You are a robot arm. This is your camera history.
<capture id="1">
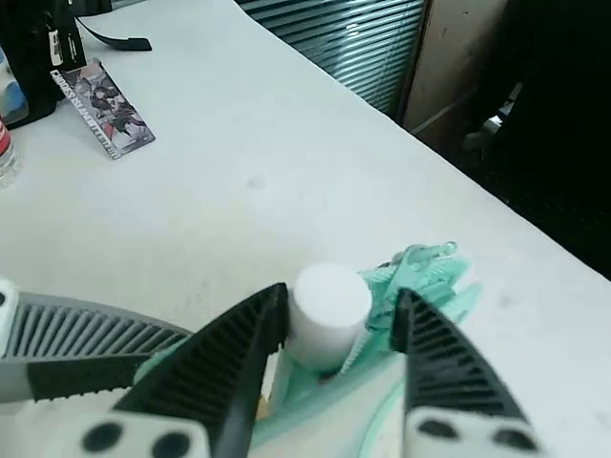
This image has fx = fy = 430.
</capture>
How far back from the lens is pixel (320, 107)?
460mm

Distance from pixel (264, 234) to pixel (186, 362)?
269mm

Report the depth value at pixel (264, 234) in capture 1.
363mm

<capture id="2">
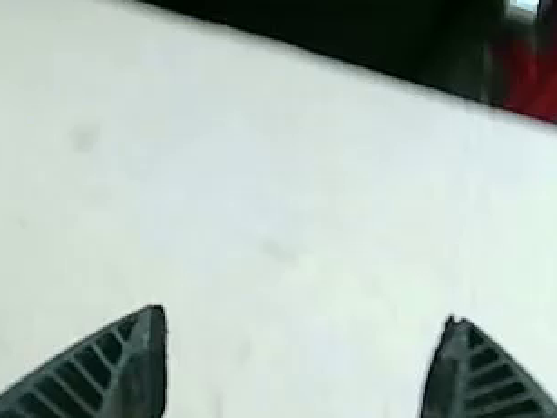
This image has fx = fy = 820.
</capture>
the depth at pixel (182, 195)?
403mm

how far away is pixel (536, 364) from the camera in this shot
399mm

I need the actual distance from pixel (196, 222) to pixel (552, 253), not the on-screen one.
188mm

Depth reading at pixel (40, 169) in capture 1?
357mm

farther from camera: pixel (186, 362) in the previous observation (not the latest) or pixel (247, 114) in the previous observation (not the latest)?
Pixel (247, 114) in the previous observation (not the latest)

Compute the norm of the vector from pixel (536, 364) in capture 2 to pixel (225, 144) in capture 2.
185mm

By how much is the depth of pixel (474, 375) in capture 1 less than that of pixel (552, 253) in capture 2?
353mm

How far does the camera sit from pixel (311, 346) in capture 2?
373mm

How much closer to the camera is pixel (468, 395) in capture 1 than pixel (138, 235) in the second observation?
301mm

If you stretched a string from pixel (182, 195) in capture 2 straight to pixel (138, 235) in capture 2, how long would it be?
33mm

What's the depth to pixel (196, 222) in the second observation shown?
396mm

